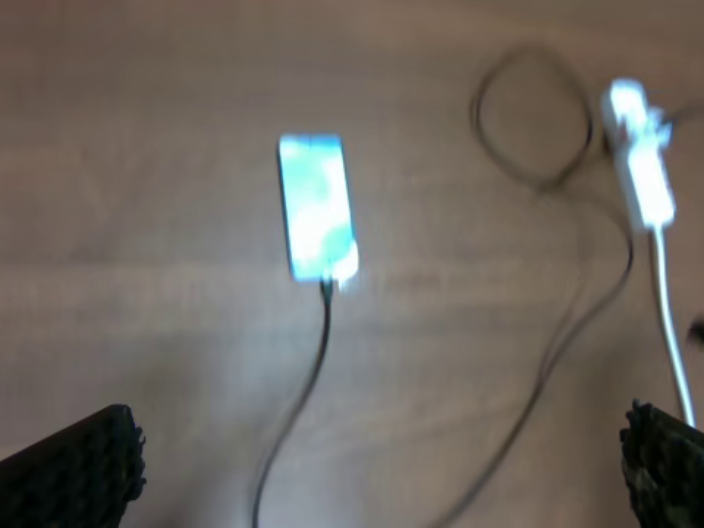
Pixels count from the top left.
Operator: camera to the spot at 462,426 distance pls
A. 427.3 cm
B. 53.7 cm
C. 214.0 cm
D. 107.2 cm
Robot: B.
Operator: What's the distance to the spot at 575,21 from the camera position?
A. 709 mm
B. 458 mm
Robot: A.
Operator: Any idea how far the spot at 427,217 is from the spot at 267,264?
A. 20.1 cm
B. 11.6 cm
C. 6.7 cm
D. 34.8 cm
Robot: A.
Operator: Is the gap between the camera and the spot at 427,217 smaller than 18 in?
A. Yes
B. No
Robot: B.
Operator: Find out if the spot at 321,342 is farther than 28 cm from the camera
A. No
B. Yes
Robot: B.
